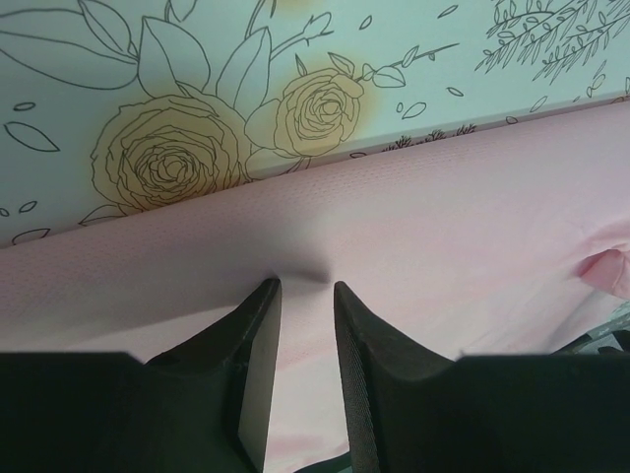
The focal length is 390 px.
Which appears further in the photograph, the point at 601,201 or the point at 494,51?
the point at 601,201

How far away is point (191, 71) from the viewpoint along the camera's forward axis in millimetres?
85

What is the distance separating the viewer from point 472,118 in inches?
5.28

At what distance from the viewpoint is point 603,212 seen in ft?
0.664

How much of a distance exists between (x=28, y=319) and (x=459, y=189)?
0.490ft

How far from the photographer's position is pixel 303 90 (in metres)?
0.099

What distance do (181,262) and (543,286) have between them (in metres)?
0.270

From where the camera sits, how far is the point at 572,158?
0.556 feet

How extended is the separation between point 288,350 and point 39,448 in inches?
6.08

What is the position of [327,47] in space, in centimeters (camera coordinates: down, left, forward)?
(-4.7, -0.5, 9.4)

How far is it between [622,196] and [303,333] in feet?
0.604

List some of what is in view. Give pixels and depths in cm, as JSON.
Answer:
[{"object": "pink cloth", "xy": [444, 217], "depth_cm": 15.6}]

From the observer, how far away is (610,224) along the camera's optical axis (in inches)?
8.35

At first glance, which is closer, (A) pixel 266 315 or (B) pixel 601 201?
(A) pixel 266 315

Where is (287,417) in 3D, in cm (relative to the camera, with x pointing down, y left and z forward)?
(11.5, 1.3, 25.0)

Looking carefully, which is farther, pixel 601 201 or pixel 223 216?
pixel 601 201

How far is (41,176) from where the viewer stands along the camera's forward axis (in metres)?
0.087

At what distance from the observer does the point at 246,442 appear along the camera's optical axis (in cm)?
7.7
